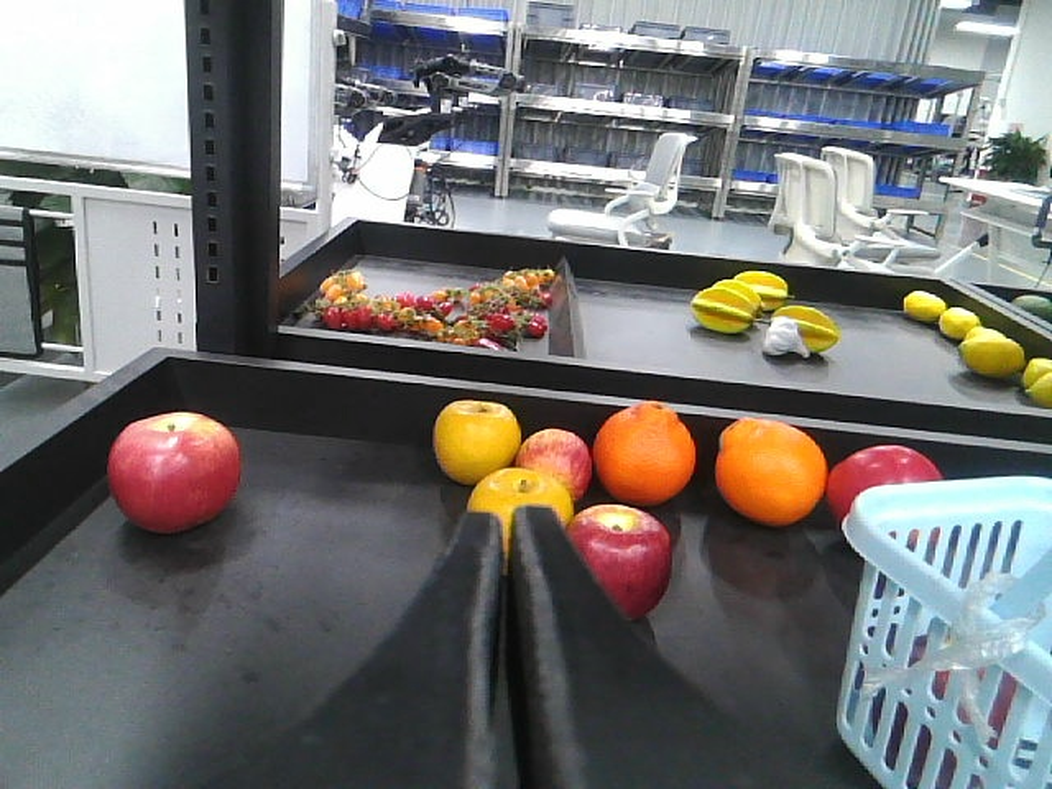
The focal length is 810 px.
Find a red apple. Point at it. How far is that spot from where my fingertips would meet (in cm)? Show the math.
Where the fingertips would meet: pixel (508, 564), depth ≈ 12.0 cm
Red apple: pixel (620, 558), depth ≈ 56.8 cm
Forward = object depth - fingertip depth = 56.8 - 12.0 = 44.8 cm
Right of the fingertips ≈ 7.9 cm
Down from the fingertips ≈ 10.7 cm
Total distance = √(forward² + right² + down²) = √(44.8² + 7.9² + 10.7²) = 46.7 cm
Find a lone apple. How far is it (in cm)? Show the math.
Location: (173, 470)
Edge pixels: (174, 413), (174, 531)
Size in the image = 531 - 413 = 118 px
Physical size ≈ 9.2 cm
Depth = focal length · physical size / size in the image = 810 · 9.2 / 118 = 63.2 cm
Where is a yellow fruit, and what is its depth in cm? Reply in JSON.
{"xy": [513, 490], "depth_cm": 62.1}
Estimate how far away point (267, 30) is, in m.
0.764
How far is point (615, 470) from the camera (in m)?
0.737
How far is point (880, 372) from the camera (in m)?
1.207
